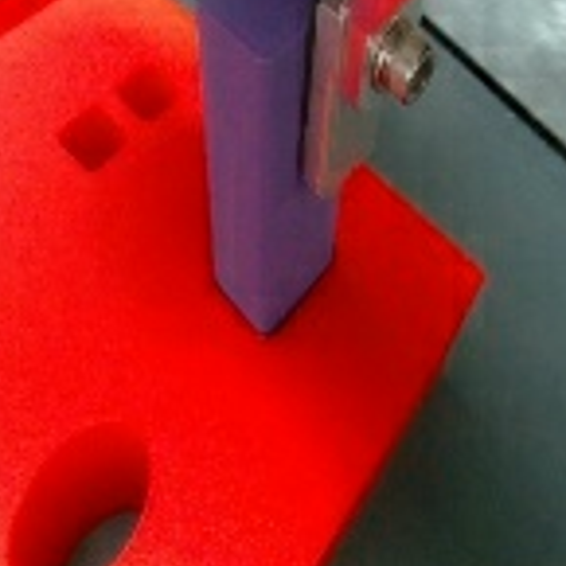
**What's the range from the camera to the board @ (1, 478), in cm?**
14.9 cm

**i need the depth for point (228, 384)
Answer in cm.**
16.8 cm

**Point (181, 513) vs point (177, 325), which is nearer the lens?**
point (181, 513)

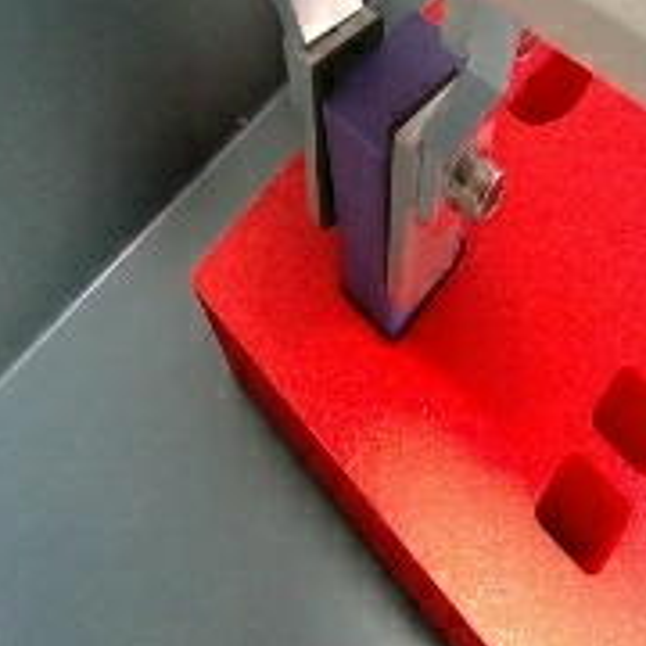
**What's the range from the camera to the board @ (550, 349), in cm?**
15.0 cm

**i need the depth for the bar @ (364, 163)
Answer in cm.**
13.1 cm

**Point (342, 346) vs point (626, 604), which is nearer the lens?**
point (626, 604)

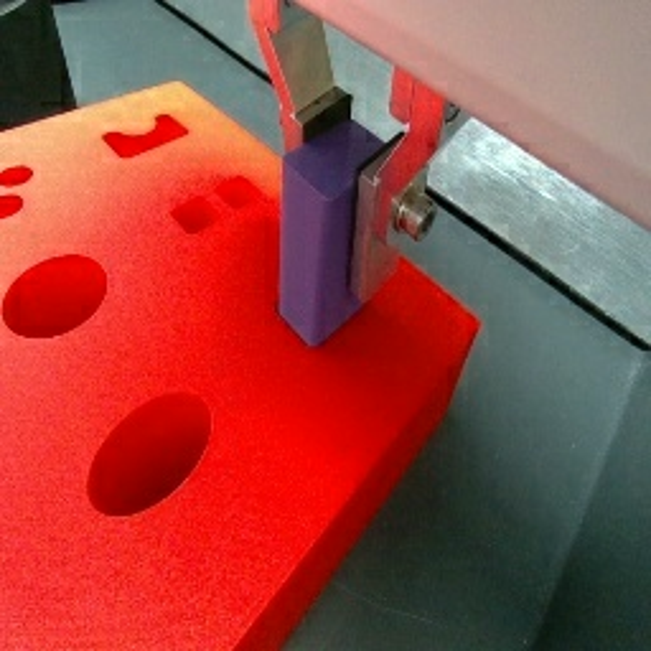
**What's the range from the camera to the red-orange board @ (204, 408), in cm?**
13.0 cm

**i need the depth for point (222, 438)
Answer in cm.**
12.2 cm

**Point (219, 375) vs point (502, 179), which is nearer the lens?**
point (219, 375)

